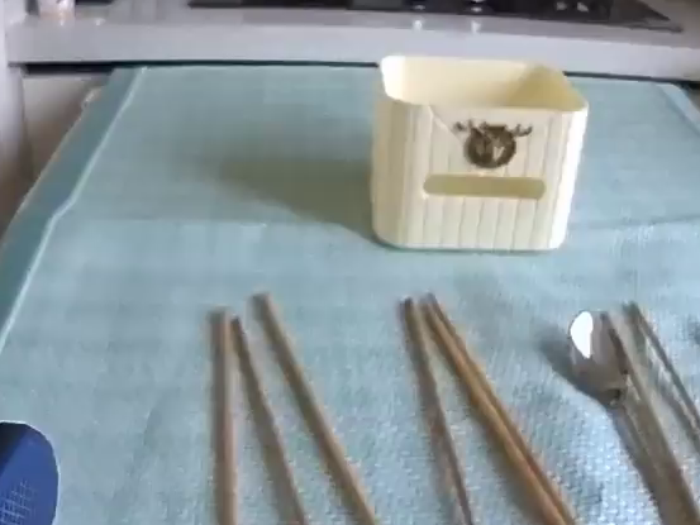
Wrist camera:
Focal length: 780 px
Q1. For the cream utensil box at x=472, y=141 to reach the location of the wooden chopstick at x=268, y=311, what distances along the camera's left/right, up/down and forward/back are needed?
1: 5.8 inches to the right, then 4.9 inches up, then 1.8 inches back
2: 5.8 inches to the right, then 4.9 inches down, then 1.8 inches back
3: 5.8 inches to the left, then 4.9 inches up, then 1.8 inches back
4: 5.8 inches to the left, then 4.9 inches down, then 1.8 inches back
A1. 4

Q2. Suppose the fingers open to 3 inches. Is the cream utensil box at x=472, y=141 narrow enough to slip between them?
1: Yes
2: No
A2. 2

